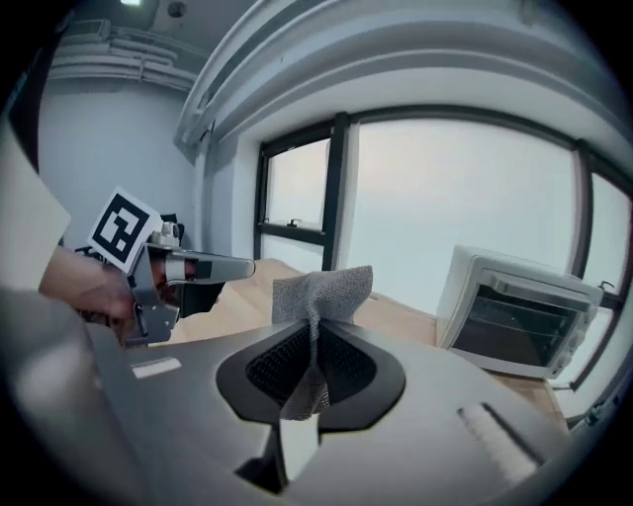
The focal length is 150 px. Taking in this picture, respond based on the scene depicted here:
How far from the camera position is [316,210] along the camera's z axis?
1144 mm

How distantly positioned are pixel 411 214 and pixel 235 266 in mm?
888

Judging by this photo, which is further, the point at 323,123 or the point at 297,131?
the point at 297,131

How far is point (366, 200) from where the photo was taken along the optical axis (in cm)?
90.6

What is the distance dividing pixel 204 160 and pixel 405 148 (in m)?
2.017

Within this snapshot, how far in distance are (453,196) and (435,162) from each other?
21.0 cm

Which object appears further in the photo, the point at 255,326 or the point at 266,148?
the point at 266,148

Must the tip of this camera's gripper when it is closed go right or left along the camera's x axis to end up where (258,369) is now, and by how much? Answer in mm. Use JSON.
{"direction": "left", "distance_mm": 20}

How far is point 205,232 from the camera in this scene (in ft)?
5.365

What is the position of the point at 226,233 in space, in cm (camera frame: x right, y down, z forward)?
(-90.5, -14.4, 135.5)

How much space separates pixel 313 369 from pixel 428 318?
1.790 feet

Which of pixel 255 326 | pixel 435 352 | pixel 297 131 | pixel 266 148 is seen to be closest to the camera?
pixel 435 352

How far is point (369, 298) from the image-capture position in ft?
1.875

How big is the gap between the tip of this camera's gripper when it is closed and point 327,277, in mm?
35

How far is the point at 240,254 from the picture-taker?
4.607 feet

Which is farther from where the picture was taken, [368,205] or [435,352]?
[368,205]

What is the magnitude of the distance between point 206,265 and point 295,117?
1.225m

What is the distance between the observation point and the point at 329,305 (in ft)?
0.343

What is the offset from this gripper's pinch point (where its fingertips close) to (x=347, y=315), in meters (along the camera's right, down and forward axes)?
(0.030, -0.002, 0.000)

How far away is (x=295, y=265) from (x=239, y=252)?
602 mm

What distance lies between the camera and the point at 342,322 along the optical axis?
9.7 cm

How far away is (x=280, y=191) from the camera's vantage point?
1335 millimetres

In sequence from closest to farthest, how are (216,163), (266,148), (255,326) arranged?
(255,326) < (266,148) < (216,163)

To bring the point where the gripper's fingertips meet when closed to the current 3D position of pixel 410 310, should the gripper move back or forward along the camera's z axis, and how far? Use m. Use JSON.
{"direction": "forward", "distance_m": 0.381}

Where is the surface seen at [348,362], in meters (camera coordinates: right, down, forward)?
(0.017, 0.063, 0.070)

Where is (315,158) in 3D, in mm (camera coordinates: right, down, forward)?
(-21, -698, 1061)

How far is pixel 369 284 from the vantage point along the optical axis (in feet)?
0.355
